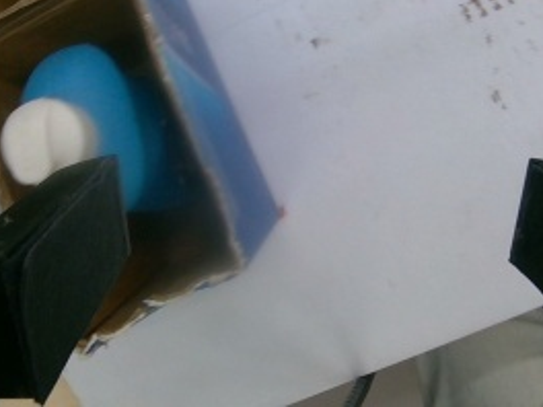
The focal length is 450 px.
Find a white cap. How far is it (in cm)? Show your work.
Location: (48, 140)
Endpoints: (2, 157), (89, 116)
Span in the image = sqrt((89 - 2)^2 + (157 - 116)^2) = 96 px
True span: about 3.3 cm
Depth = focal length * true span / span in the image = 450 * 3.3 / 96 = 15.5 cm
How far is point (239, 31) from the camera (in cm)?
35.2
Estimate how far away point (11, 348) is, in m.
0.064
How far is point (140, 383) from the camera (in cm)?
36.7
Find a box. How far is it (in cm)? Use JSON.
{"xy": [194, 120], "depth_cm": 19.4}
